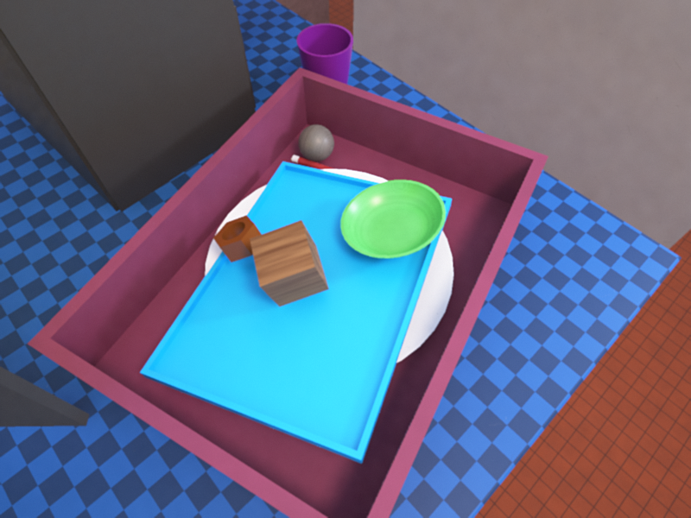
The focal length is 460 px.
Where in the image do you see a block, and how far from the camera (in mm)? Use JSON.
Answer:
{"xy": [288, 264], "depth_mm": 379}

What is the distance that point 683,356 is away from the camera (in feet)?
4.374

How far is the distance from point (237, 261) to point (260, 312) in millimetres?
66

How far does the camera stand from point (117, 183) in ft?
1.633

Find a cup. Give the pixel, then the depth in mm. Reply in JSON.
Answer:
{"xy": [326, 45], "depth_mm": 587}

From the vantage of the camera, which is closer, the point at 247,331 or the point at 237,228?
the point at 247,331

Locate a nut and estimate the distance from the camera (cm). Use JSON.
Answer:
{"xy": [239, 243], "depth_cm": 41.8}

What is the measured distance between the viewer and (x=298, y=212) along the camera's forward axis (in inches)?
19.12

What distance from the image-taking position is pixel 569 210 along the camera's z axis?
1.731ft

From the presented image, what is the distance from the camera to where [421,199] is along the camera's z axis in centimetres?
45.9

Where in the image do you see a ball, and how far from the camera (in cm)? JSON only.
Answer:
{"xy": [316, 142], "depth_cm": 52.9}

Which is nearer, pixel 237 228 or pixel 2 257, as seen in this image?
pixel 237 228

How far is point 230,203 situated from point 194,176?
66 mm

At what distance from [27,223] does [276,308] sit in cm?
32.4

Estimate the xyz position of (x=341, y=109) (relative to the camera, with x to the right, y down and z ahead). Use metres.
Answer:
(-0.005, -0.179, 0.549)

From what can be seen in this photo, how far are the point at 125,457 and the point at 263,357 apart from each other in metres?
0.142

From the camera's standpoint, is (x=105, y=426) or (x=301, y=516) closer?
(x=301, y=516)

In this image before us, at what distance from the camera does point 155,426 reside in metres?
0.327

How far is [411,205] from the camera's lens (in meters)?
0.465

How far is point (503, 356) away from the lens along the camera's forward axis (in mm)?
434

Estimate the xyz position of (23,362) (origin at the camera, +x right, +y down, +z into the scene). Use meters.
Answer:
(-0.301, 0.097, 0.430)
